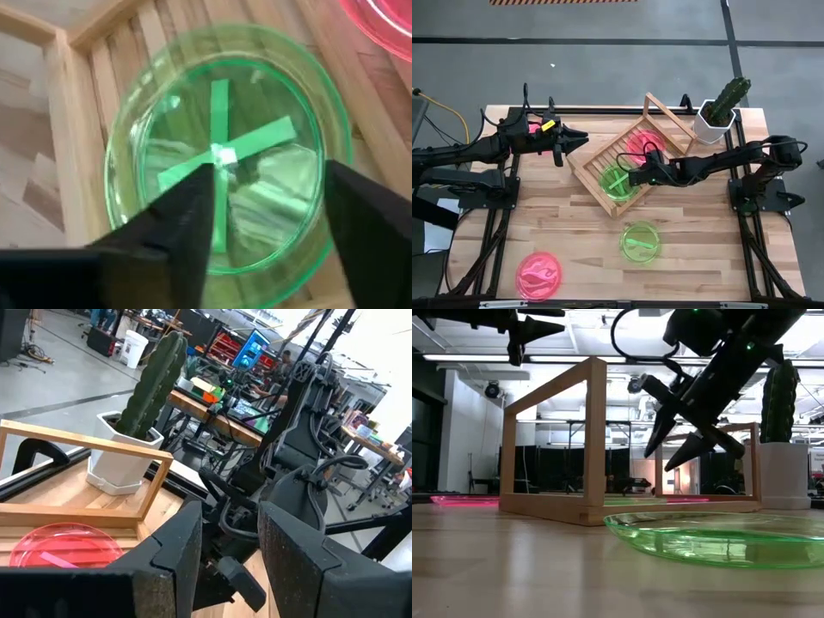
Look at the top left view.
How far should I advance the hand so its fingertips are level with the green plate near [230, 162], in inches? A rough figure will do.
Still 3 in.
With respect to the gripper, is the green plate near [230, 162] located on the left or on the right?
I'm going with left.
